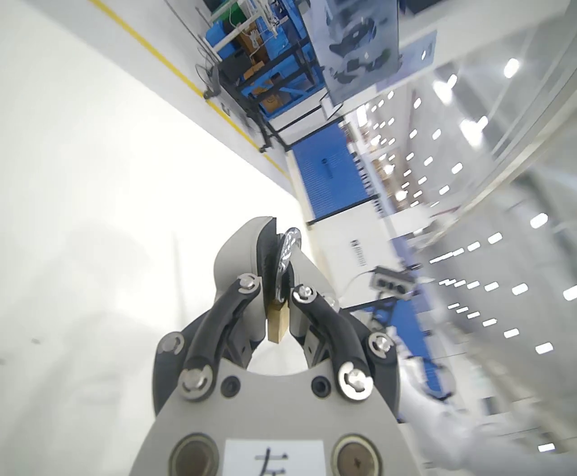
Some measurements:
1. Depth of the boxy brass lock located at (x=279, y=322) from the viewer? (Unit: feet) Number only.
0.4
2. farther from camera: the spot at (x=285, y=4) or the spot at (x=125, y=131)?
spot at (x=285, y=4)
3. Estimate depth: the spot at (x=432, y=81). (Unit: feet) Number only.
12.9
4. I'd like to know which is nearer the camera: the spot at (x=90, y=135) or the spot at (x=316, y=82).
spot at (x=90, y=135)
